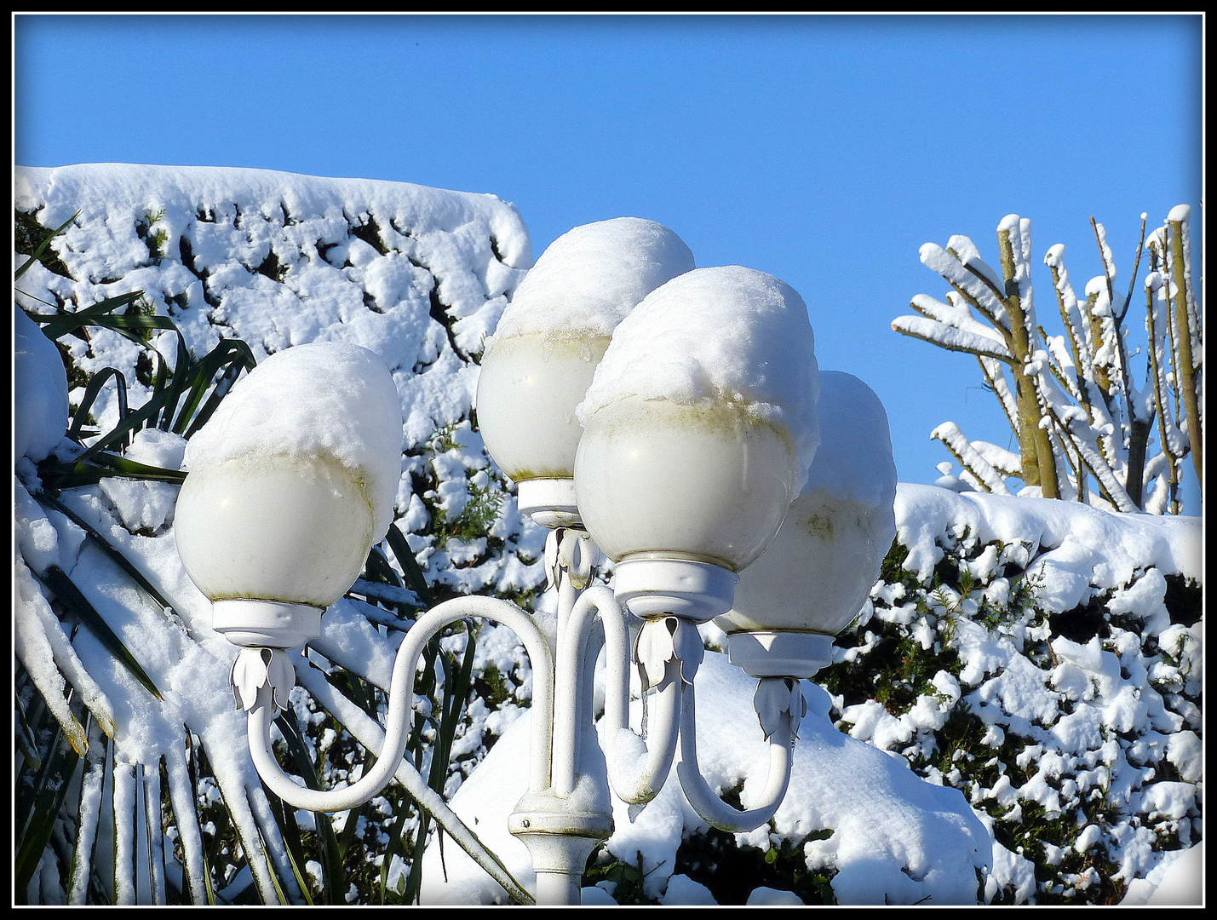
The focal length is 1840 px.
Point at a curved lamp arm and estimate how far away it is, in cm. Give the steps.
Location: (404, 709)
Opposite edges: (266, 781), (548, 645)
Apparent size = √((548 − 266)² + (781 − 645)²) = 313 px
Physical size ≈ 29.6 cm
Depth = focal length × physical size / apparent size = 1840 × 29.6 / 313 = 174.0 cm
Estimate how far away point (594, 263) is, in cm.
177.3
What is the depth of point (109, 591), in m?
2.02
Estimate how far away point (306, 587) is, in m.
1.72
